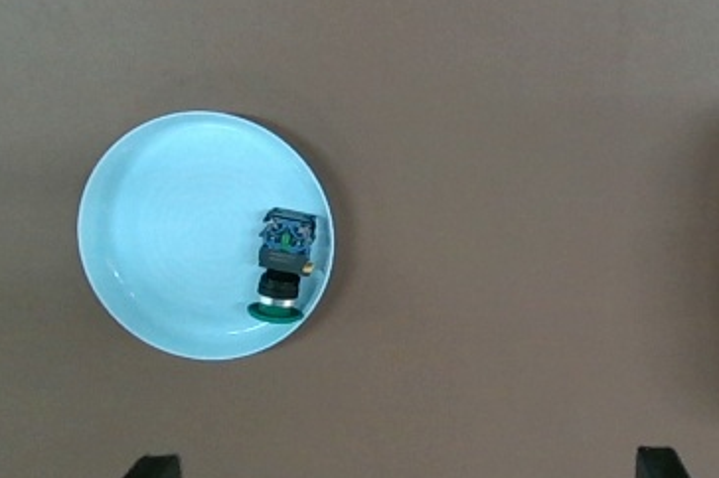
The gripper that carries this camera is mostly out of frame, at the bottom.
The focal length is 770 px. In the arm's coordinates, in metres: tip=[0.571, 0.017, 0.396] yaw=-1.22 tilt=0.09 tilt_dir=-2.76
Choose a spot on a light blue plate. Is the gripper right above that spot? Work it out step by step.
Light blue plate: at (182, 194)
Going straight down, the gripper lands at: (447, 164)
Gap right in the image ≈ -0.195 m
Gap up in the image ≈ -0.019 m
Image right, in the arm's axes = (cos(yaw), sin(yaw)) = (cos(-1.22), sin(-1.22)) = (0.344, -0.939)
Image up, in the arm's axes = (-sin(yaw), cos(yaw)) = (0.939, 0.344)
Move = gap right × image right + gap up × image up = -0.195 × (0.344, -0.939) + (-0.019) × (0.939, 0.344) = (-0.085, 0.177) m
New position = tip + move = (0.571, 0.017) + (-0.085, 0.177) = (0.486, 0.194) m
Length of the move = √((-0.085)² + 0.177²) = 0.196 m
Lined up (within 0.02 m)? 0.196 ≥ 0.02, so no
